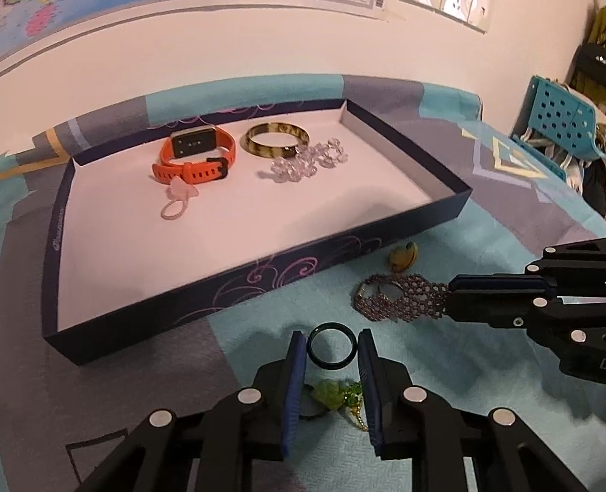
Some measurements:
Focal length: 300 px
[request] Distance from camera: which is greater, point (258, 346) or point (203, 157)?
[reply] point (203, 157)
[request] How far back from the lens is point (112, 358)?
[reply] 12.3 cm
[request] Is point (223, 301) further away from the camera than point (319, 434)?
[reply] yes
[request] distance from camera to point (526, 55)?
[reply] 48.0 cm
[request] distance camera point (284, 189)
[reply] 22.5 cm
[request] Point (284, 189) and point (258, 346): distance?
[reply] 12.6 cm
